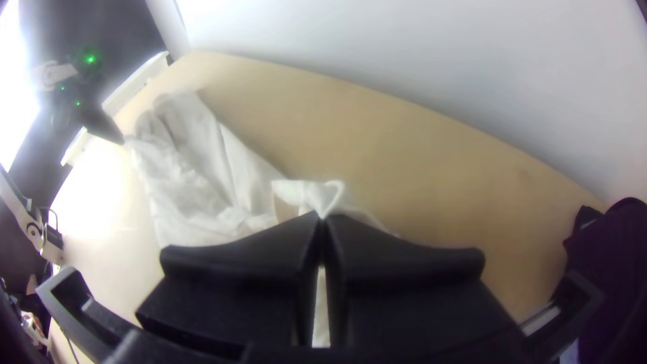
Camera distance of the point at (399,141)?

Approximately 27.5 cm.

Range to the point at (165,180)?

Approximately 25.1 cm.

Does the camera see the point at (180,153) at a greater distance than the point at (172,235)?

Yes.

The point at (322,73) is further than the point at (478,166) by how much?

Approximately 30.3 cm.

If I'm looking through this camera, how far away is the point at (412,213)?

Approximately 21.7 cm.

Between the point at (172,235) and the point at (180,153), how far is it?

Approximately 12.6 cm.

